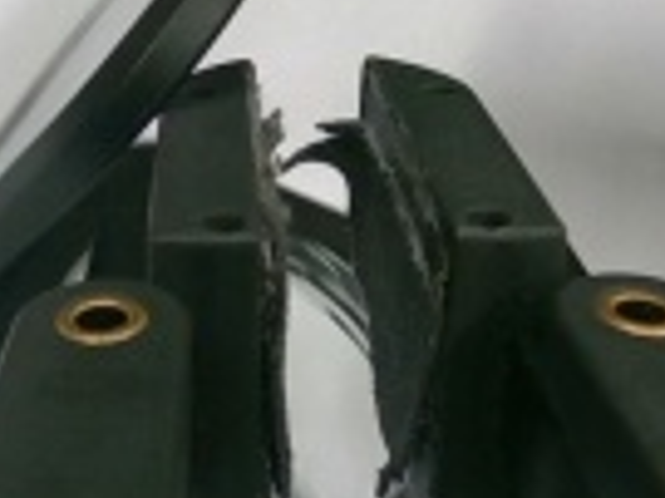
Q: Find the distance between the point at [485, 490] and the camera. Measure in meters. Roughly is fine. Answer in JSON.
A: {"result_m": 0.09}
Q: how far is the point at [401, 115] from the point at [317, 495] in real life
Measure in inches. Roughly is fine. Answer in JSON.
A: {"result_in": 6}
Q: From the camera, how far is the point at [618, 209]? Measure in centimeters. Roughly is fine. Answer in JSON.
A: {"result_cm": 34}
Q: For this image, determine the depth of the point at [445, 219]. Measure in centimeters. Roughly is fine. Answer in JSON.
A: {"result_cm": 8}
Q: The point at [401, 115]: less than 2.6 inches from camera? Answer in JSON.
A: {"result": false}
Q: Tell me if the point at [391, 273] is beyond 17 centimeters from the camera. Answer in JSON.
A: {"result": false}
